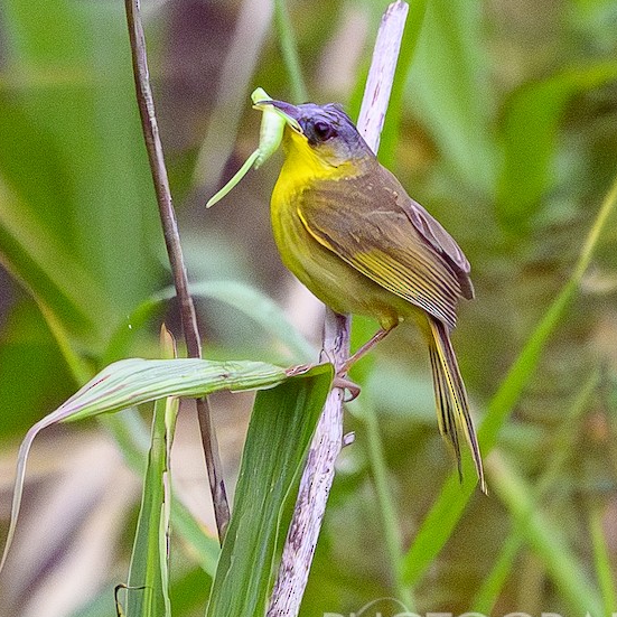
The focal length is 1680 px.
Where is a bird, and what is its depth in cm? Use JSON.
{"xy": [371, 250], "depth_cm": 48.2}
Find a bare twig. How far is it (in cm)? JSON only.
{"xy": [325, 430], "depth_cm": 43.1}
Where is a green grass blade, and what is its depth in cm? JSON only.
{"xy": [535, 340], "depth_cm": 51.3}
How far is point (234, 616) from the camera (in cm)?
38.9
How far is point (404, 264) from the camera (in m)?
0.48
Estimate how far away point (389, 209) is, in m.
0.49
